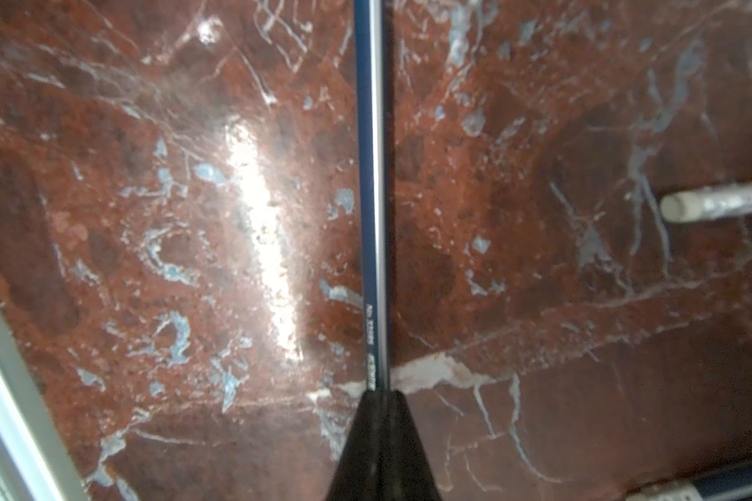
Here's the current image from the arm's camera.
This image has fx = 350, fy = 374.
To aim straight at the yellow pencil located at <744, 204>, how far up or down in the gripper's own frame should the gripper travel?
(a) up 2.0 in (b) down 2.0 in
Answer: (a)
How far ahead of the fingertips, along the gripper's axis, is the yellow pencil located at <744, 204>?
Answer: 0.5 in
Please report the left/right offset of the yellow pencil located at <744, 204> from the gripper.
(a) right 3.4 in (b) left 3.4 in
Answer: (a)
